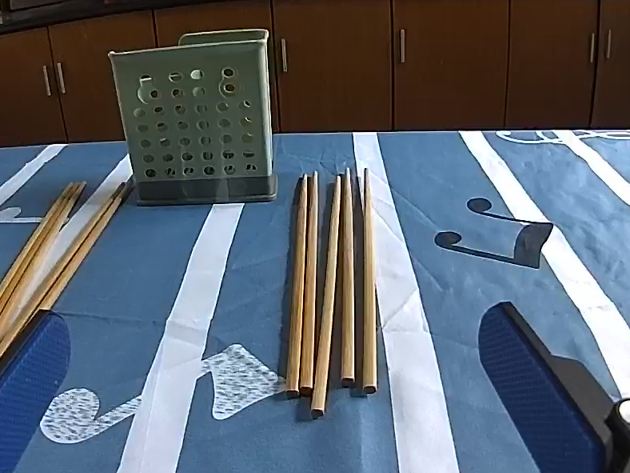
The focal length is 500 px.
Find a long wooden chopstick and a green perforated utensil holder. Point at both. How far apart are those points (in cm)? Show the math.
Long wooden chopstick: pixel (301, 222), depth: about 39.2 cm
Green perforated utensil holder: pixel (194, 102), depth: about 40.7 cm
Difference in the image plane: about 13.1 cm
Depth difference = 40.7 - 39.2 = 1.5 cm
Distance = sqrt(difference in the image plane^2 + depth difference^2) = sqrt(13.1^2 + 1.5^2) = 13.2 cm
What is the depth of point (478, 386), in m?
0.229
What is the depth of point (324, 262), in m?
0.347
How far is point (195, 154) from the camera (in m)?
0.428
